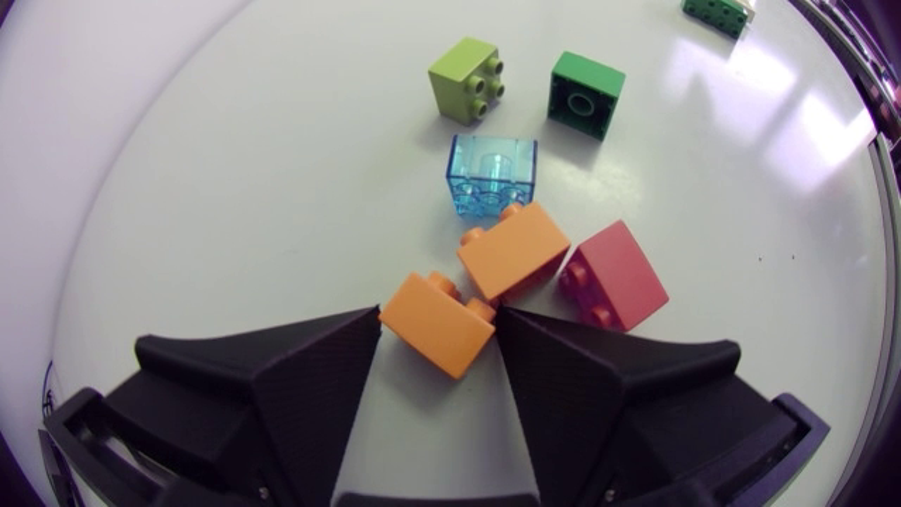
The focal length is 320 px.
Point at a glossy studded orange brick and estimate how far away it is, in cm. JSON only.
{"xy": [445, 328], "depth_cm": 9.0}
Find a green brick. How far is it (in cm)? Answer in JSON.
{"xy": [465, 72], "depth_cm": 12.8}
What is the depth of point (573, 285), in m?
0.10
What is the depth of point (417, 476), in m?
0.10
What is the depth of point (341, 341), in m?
0.07
